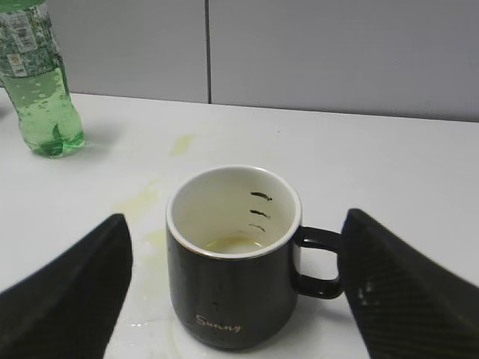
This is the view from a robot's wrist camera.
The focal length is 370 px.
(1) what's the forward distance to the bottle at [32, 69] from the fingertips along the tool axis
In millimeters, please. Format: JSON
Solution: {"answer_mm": 248}
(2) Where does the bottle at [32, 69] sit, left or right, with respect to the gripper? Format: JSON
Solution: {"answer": "left"}
